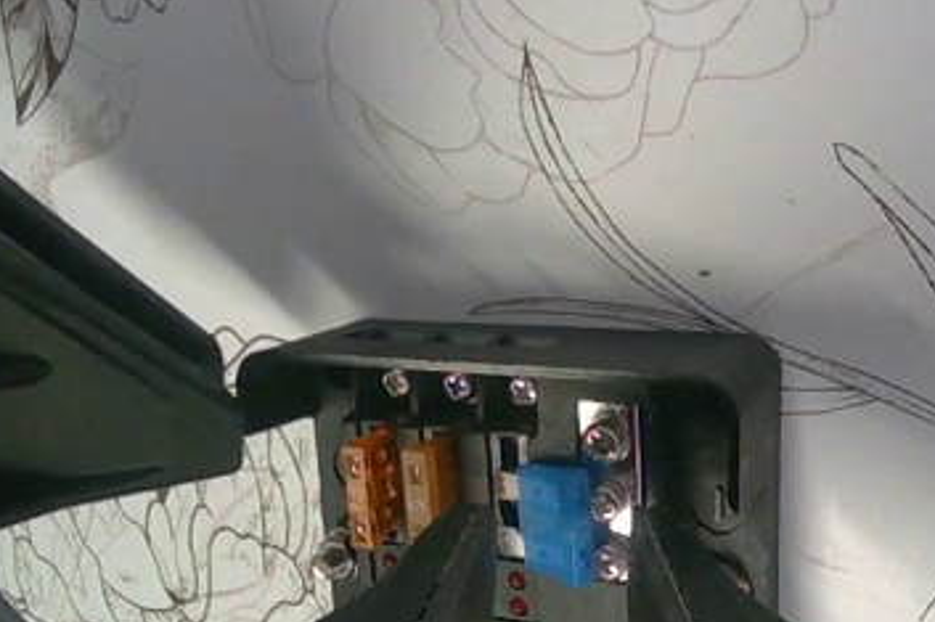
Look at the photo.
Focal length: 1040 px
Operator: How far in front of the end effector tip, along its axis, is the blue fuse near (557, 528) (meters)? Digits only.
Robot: 0.01
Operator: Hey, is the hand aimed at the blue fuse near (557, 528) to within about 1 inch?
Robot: yes
